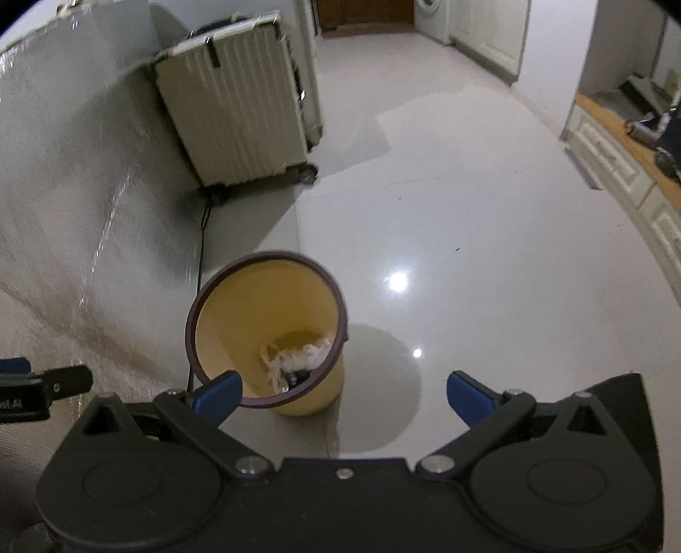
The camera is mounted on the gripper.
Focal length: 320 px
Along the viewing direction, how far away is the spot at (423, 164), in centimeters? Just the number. 96.9
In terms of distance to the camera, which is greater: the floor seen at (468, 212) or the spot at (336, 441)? floor seen at (468, 212)
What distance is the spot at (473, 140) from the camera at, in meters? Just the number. 1.034
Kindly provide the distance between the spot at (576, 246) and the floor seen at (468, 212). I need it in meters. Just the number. 0.364
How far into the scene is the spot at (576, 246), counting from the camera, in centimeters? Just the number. 76.5
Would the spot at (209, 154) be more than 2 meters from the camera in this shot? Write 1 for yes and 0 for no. 0
